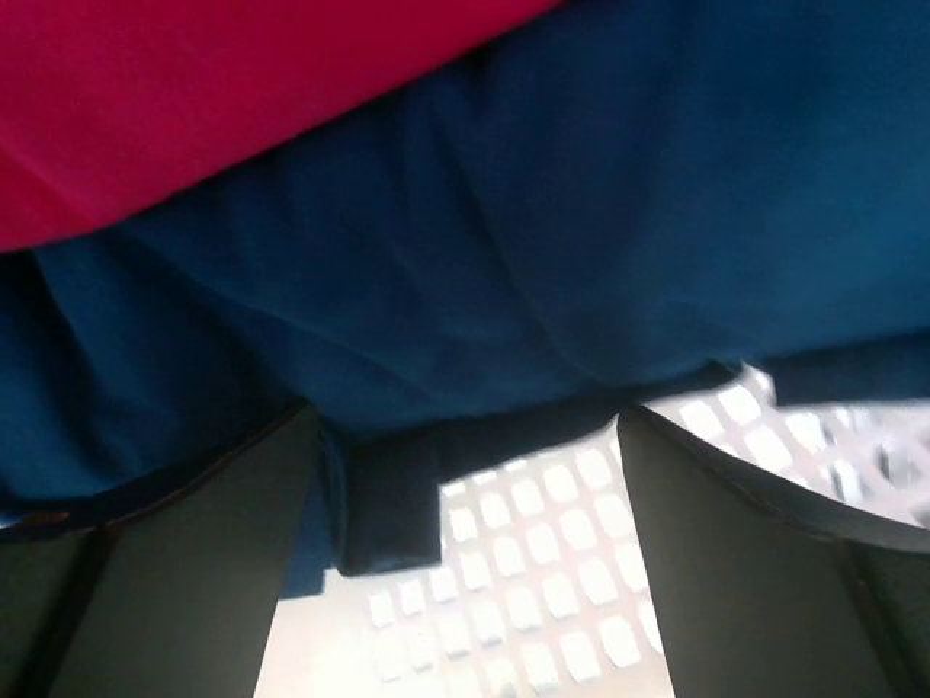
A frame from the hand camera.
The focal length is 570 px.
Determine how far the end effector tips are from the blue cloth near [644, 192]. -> 8.0 cm
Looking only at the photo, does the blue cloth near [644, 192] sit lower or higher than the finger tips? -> higher
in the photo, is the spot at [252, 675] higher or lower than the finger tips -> lower
